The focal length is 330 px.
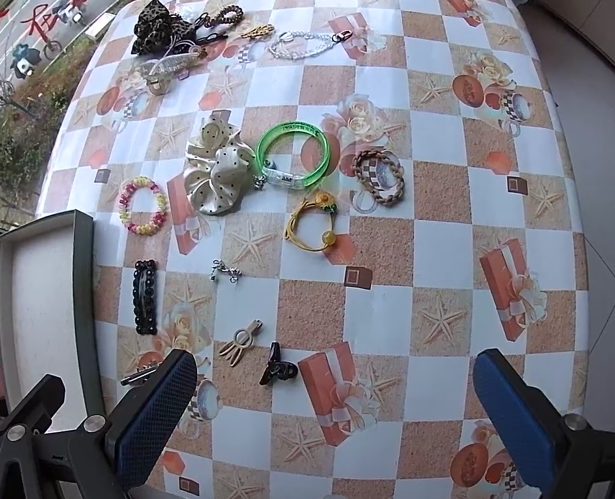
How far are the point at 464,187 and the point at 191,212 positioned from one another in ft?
0.96

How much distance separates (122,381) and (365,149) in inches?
14.48

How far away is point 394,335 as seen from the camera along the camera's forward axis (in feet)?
0.96

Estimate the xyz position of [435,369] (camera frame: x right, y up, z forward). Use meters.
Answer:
(0.120, -0.114, 0.280)

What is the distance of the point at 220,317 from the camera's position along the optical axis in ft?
1.03

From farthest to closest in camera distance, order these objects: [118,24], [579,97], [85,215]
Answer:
[579,97] > [118,24] > [85,215]

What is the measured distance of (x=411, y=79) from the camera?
345 mm

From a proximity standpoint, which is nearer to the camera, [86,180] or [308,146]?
[308,146]

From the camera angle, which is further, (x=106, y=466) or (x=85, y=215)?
(x=85, y=215)

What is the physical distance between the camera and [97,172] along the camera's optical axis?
0.37 metres

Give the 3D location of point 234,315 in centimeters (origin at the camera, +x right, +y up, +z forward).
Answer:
(-7.3, -6.5, 31.4)

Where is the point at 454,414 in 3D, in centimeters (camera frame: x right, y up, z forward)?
(14.1, -16.1, 26.8)

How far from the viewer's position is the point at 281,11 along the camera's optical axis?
39.6 centimetres

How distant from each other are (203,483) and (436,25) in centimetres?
65.3

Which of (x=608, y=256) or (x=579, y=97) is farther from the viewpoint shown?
(x=579, y=97)

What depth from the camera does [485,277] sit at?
0.952ft

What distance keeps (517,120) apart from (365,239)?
0.807ft

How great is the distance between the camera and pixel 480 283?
29.0 centimetres

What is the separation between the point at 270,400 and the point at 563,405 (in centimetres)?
31.3

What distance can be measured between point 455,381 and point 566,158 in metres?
0.30

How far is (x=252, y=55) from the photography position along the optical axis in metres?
0.38

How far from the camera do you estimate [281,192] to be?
0.33 meters

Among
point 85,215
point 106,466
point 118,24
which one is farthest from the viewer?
point 118,24
